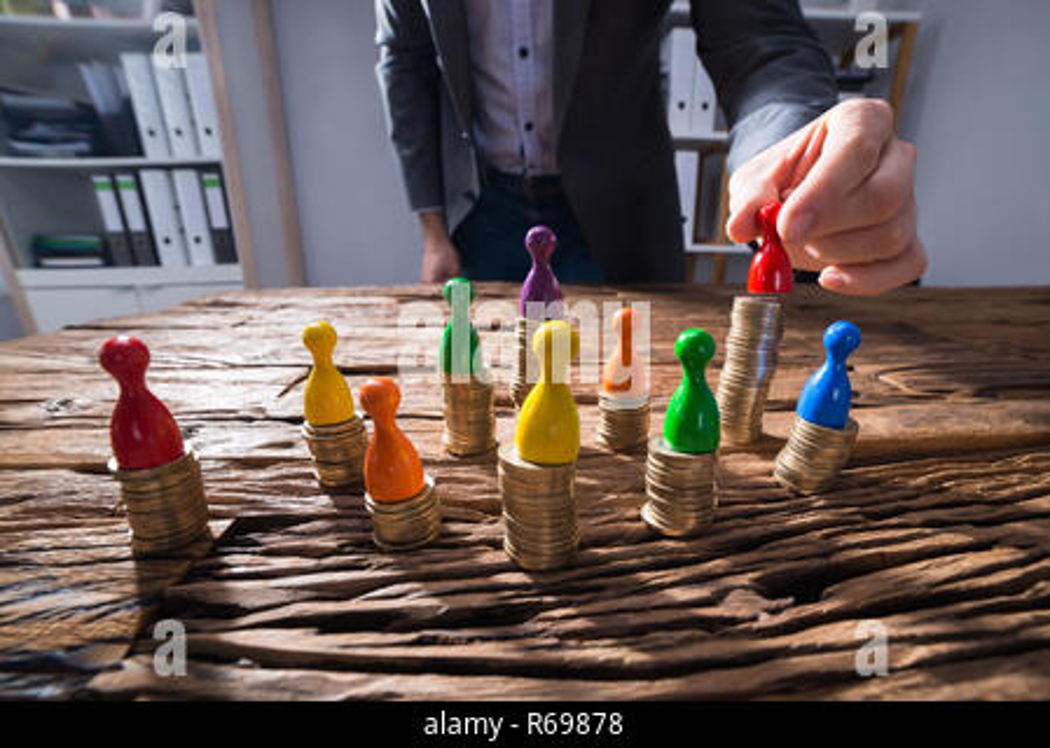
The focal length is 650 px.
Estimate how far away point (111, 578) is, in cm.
38.9
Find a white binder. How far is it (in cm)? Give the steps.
Location: (681, 80)
Endpoints: (677, 136), (684, 29)
Apparent size = sqrt((684 - 677)^2 + (136 - 29)^2) = 107 px
Actual size ≈ 31.0 cm
Depth = focal length * actual size / apparent size = 650 * 31.0 / 107 = 188.3 cm
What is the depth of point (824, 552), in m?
0.406
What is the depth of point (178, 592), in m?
0.375
